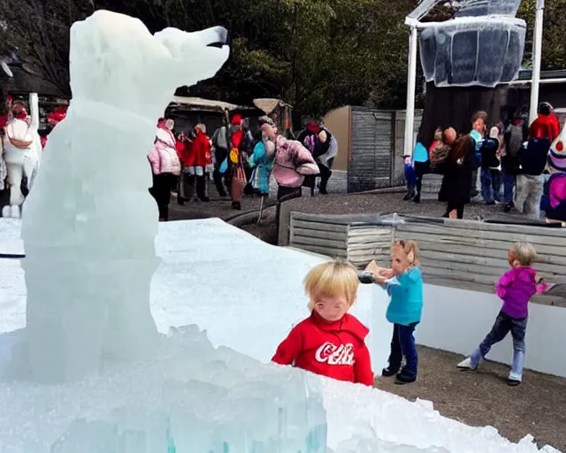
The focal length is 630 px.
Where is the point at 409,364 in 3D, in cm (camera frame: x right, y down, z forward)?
(94, 102, 471)

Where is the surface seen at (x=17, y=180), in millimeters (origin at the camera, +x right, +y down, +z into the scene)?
(-3281, -573, 7836)

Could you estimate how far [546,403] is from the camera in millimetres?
4578

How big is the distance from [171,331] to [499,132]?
343 inches

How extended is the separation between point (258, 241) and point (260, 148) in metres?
3.25

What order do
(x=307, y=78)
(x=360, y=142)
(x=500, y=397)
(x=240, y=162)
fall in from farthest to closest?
1. (x=307, y=78)
2. (x=360, y=142)
3. (x=240, y=162)
4. (x=500, y=397)

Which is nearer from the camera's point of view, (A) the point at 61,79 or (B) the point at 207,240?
(B) the point at 207,240

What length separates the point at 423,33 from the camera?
10977mm

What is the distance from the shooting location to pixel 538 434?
4.07 m

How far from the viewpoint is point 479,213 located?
914 centimetres

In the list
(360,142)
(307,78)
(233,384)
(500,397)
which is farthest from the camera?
(307,78)

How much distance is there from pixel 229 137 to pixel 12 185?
488cm

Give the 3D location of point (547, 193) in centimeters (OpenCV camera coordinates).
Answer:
(312, -39, 748)

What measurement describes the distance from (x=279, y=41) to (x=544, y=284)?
42.4 feet

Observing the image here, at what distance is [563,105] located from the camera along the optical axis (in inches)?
543

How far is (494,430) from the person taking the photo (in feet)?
6.63

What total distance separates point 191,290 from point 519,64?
7.97 m

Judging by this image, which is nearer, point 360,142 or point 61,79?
point 360,142

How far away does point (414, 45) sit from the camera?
11031 mm

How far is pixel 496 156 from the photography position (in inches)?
383

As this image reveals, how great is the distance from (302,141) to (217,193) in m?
3.18

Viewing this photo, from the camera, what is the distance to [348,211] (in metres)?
9.10

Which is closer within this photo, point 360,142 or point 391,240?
point 391,240
